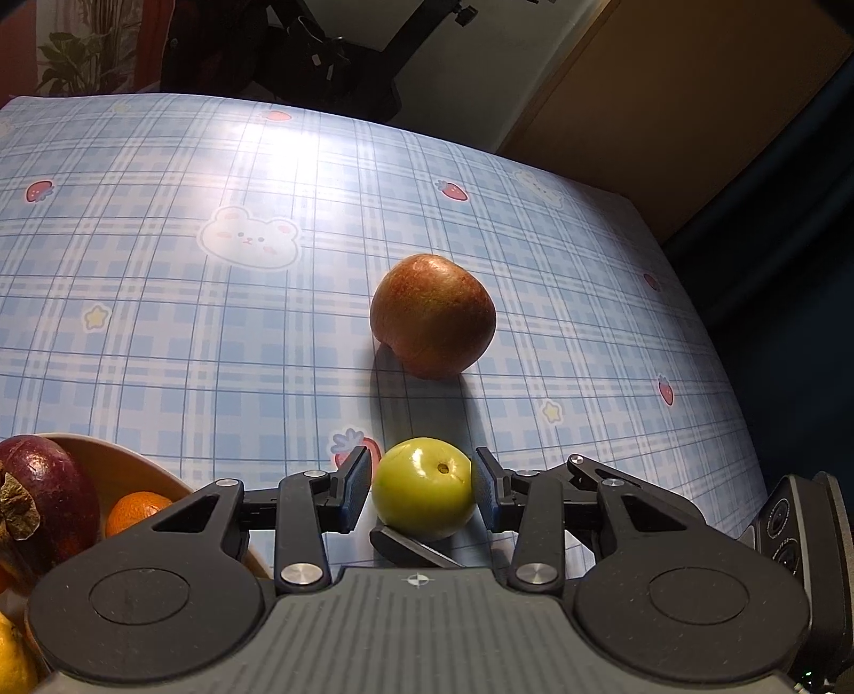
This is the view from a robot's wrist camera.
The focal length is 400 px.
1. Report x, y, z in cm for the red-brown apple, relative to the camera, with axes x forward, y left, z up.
(18.5, -0.7, 2.2)
